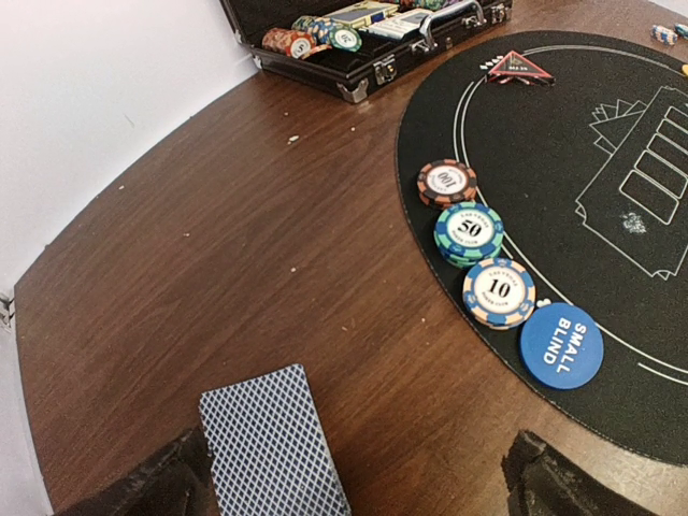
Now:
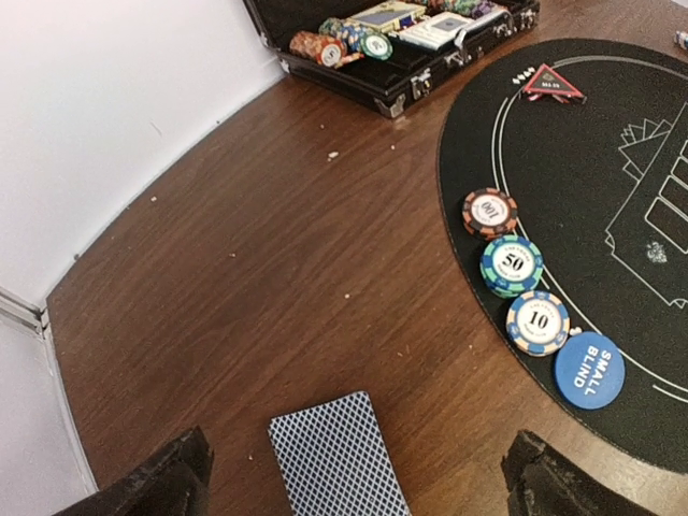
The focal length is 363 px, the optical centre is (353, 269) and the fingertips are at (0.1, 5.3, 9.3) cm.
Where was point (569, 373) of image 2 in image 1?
[537, 348]
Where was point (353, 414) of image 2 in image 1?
[286, 389]
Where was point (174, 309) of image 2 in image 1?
[126, 289]
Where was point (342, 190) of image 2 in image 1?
[298, 170]
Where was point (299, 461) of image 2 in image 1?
[226, 440]
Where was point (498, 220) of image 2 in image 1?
[455, 189]
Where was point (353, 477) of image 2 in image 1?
[282, 461]
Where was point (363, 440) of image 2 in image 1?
[296, 418]
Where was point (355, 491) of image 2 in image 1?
[284, 477]
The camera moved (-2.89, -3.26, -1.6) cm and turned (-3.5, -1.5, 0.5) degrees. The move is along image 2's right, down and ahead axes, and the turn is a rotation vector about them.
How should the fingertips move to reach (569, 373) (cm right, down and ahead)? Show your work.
Match in image 1: (537, 348)
Lens distortion: too large to triangulate
Depth by eye ≈ 18.4 cm
Right of the camera ≈ 12.9 cm
Down from the camera ≈ 6.2 cm
Offset = (right, down, depth) - fingertips = (12.9, 6.2, 18.4) - (0.1, 5.3, 9.3) = (12.8, 0.9, 9.1) cm
Would closing now pinch that exact spot? no
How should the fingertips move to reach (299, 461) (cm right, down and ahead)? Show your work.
Match in image 1: (226, 440)
Lens distortion: too large to triangulate
Depth by eye ≈ 18.8 cm
Right of the camera ≈ -3.1 cm
Down from the camera ≈ 11.1 cm
Offset = (right, down, depth) - fingertips = (-3.1, 11.1, 18.8) - (0.1, 5.3, 9.3) = (-3.2, 5.8, 9.5) cm
Would closing now pinch that exact spot? no
